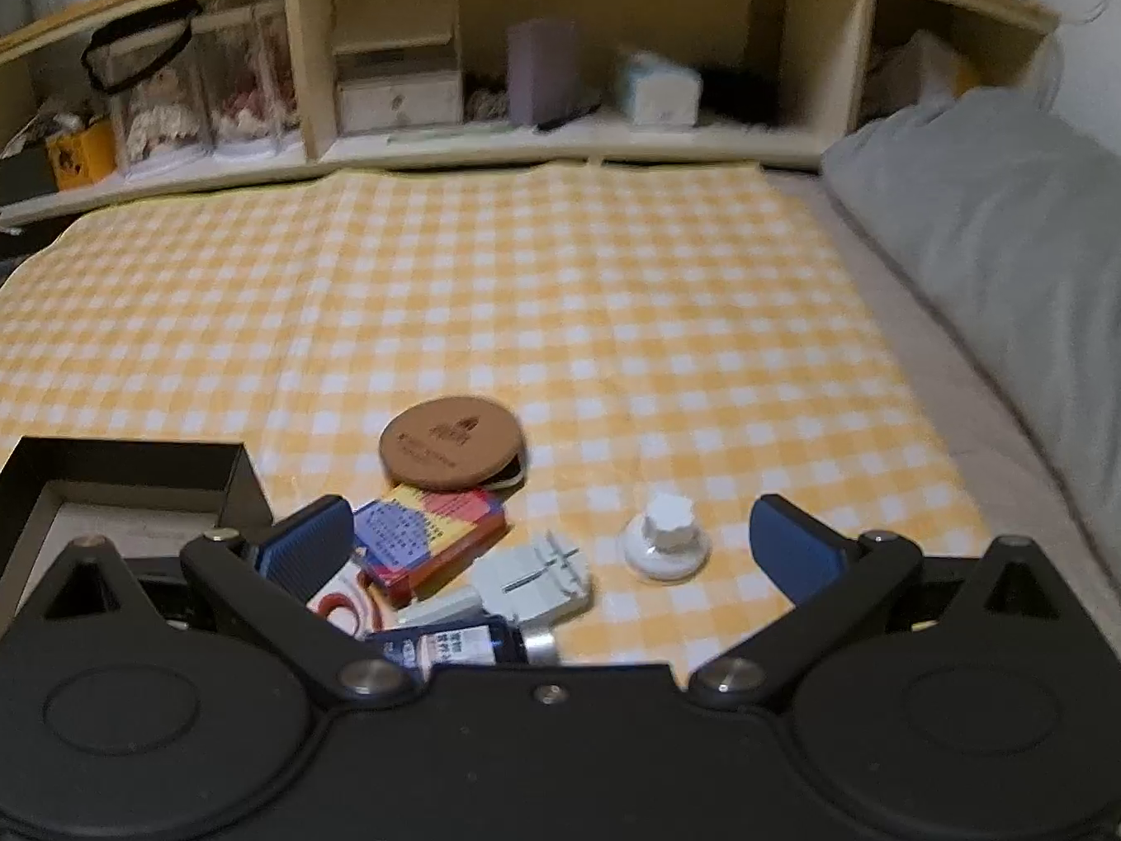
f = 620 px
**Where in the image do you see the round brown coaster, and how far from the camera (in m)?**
451,441, 0.397 m

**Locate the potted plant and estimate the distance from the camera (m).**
There isn't a potted plant in this view.

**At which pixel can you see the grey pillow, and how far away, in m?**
1039,270, 0.411 m

